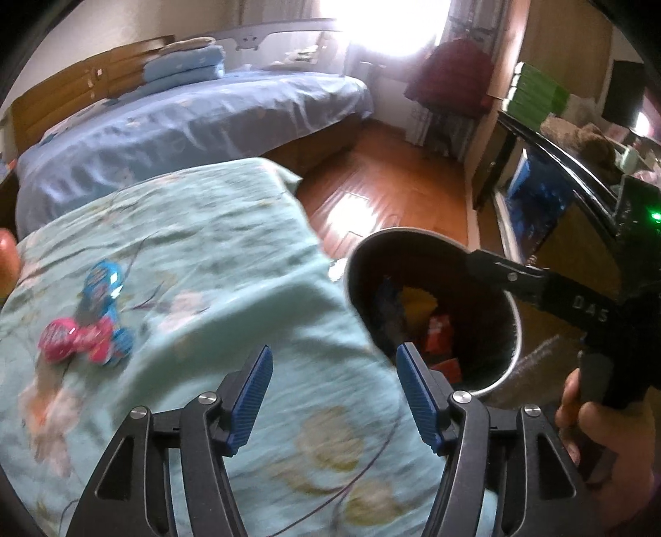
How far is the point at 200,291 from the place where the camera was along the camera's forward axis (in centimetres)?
17.2

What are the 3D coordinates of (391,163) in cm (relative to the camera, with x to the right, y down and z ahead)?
(37.6, -79.8, 153.7)

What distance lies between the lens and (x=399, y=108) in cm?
190.2

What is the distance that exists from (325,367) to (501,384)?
15.4 centimetres

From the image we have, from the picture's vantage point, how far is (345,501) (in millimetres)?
99

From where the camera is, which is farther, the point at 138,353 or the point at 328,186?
the point at 328,186

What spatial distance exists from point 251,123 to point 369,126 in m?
1.893

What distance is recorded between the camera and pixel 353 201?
1149 millimetres

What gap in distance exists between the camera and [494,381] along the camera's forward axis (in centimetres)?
18.0

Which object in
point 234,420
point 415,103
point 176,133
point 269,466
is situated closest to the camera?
point 234,420

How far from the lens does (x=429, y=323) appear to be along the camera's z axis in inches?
12.44

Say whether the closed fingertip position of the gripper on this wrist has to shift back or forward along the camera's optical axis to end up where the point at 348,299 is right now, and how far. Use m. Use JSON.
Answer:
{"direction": "forward", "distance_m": 0.072}

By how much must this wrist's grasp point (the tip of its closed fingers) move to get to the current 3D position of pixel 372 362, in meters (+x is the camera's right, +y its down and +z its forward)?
(0.023, 0.014, 0.023)

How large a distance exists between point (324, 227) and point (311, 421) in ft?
2.997

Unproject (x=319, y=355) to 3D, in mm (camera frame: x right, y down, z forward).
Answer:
(-9, 44, 153)

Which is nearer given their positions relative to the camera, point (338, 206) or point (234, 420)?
point (234, 420)

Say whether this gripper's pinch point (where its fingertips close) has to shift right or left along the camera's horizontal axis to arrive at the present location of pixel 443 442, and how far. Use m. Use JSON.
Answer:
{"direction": "right", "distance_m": 0.033}

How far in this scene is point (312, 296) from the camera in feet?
0.570

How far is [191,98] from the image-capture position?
437mm

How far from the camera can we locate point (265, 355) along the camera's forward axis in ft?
0.344

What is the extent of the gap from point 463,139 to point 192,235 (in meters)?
2.295

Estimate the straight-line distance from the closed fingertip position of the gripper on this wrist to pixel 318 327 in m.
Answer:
0.036

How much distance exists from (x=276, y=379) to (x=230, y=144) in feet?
2.135

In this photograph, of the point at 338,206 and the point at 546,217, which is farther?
the point at 338,206

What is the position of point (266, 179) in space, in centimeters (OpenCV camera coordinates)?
(-8.2, -12.4, 27.8)

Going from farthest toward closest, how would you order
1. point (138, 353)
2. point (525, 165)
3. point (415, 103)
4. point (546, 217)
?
point (415, 103) > point (525, 165) > point (546, 217) > point (138, 353)

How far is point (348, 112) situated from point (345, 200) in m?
0.548
